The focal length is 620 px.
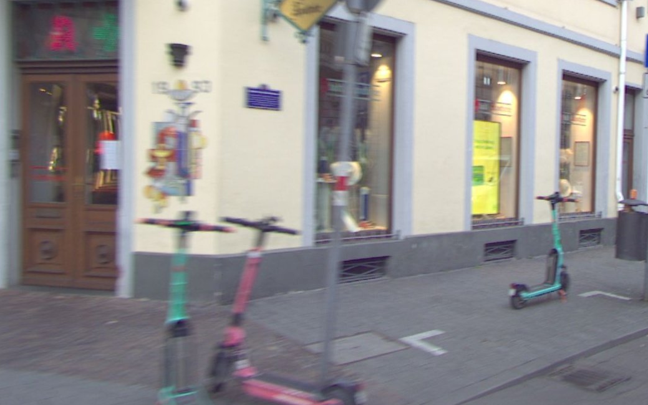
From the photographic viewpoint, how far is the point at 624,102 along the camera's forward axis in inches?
448

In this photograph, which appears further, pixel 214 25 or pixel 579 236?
pixel 579 236

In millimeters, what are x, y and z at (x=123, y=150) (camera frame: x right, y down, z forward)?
(-2068, -529, 6763)

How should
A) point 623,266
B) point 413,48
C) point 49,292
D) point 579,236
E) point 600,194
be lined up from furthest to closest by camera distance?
point 600,194, point 579,236, point 623,266, point 413,48, point 49,292

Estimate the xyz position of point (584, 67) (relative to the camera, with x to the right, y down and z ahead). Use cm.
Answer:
(470, -233, 1059)

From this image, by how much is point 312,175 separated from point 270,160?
5.43ft

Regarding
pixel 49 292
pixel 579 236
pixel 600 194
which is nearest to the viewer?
pixel 49 292

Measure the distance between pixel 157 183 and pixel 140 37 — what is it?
147cm

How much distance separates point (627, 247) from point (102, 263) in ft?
20.2

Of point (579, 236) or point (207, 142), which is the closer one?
point (207, 142)

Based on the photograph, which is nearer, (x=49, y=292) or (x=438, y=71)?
(x=49, y=292)

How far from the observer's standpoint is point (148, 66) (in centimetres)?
661

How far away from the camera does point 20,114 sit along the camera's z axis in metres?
7.38

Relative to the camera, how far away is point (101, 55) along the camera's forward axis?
271 inches

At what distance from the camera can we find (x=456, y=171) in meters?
8.64

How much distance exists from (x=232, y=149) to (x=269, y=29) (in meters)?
1.31

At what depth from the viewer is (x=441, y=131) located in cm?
839

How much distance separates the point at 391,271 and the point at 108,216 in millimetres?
3374

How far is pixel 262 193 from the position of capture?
6.78 metres

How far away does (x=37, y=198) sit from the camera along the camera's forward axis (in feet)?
25.4

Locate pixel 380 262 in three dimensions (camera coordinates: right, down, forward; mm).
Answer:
(747, 749, 8024)

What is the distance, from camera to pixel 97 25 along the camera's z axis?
7.21 meters

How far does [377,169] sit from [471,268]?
189 cm
